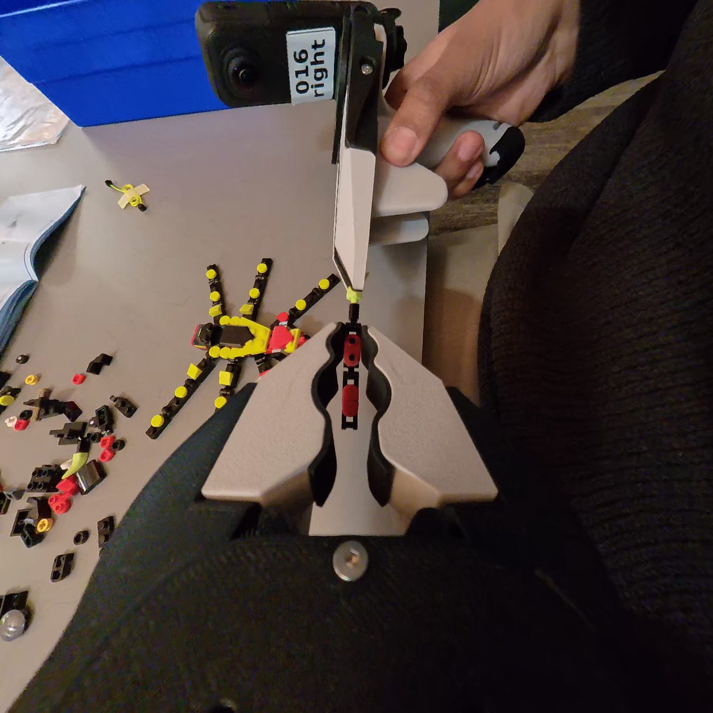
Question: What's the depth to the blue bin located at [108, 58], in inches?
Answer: The depth of the blue bin located at [108, 58] is 12 inches.

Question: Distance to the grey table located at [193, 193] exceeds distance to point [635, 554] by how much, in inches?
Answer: With point [635, 554] set to zero depth, the grey table located at [193, 193] sits at 7 inches.

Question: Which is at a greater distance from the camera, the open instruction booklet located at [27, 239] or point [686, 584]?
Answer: For the open instruction booklet located at [27, 239] versus point [686, 584], the deeper object is the open instruction booklet located at [27, 239].

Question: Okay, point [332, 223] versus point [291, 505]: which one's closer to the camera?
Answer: Of point [332, 223] and point [291, 505], the one in front from the camera's view is point [291, 505].

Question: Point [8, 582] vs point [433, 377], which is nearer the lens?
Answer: Weighing point [8, 582] against point [433, 377] for camera distance, the nearer is point [433, 377].

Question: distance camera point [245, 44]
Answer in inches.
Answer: By my estimate, point [245, 44] is 7 inches from the camera.

